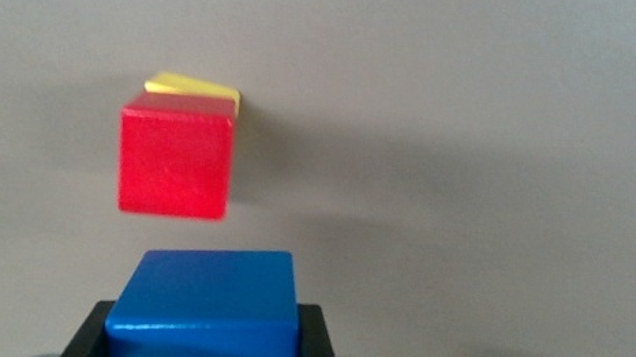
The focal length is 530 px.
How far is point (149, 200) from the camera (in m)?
0.24
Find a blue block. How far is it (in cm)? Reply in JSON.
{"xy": [202, 323], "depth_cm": 13.3}
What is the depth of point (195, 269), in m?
0.17
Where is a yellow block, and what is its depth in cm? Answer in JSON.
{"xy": [163, 83], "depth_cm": 28.4}
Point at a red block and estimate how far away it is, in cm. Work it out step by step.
Pixel: (178, 138)
Opposite edges: (120, 151), (231, 159)
Size in pixels = √((231 − 120)² + (159 − 151)²) = 111 px
Physical size ≈ 4.9 cm
Depth = focal length × physical size ÷ size in pixels = 530 × 4.9 ÷ 111 = 23.4 cm
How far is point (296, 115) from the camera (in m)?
0.33
